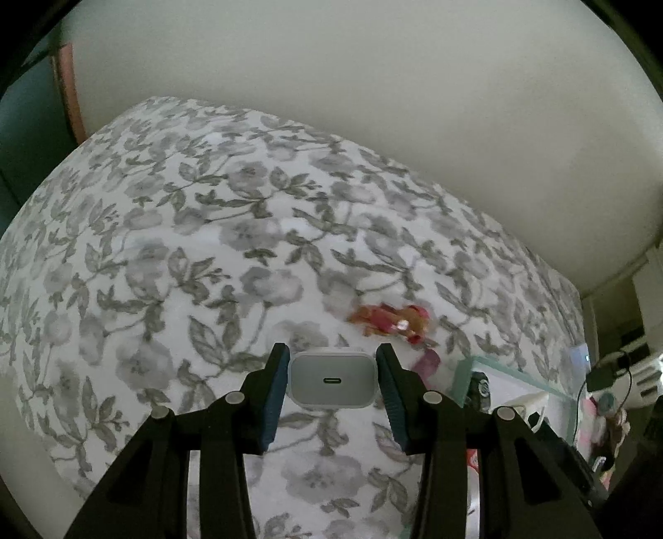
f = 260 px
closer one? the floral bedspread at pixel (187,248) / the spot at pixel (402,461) the spot at pixel (402,461)
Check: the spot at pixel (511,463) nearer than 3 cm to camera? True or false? false
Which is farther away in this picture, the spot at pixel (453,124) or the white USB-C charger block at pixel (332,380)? the spot at pixel (453,124)
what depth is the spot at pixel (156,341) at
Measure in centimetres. about 20.5 cm
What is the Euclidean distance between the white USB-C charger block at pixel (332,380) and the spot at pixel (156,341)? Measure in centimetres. about 19.8 cm
